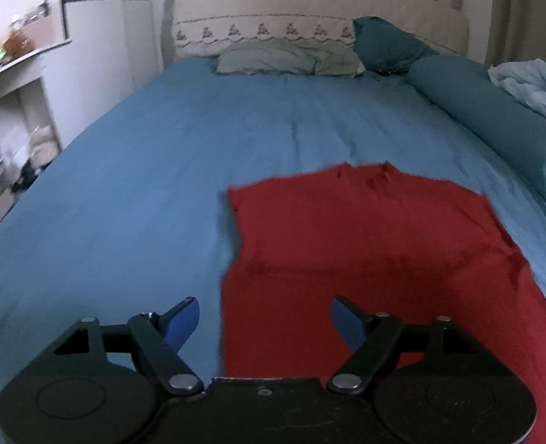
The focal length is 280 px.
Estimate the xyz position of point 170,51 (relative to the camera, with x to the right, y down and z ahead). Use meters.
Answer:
(-0.613, -1.058, 1.380)

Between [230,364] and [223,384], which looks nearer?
[223,384]

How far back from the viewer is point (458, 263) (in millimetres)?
305

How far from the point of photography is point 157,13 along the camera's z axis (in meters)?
1.217

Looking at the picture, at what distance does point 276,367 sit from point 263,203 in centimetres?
22.7

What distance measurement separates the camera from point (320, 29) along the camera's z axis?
1246 mm

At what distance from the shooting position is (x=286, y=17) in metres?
1.209

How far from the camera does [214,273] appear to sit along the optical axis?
295 millimetres

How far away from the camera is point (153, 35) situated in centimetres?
128.9

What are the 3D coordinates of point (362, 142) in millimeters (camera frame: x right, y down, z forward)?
(190, -170, 555)

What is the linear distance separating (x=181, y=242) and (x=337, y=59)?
1105 millimetres

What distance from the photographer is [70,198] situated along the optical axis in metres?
0.392

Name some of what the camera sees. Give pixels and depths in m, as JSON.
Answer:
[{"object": "small red garment", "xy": [372, 248], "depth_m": 0.326}, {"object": "dark teal pillow", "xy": [383, 42], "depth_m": 1.152}, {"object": "grey-green pillow", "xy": [286, 58], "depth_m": 1.051}, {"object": "blue bedsheet", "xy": [138, 188], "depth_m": 0.416}]

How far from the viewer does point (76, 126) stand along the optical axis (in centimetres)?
76.5

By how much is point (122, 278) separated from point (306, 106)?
0.652 metres

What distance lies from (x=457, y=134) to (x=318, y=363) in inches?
30.22

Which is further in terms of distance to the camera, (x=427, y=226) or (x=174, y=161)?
(x=174, y=161)

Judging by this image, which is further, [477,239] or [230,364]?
[477,239]
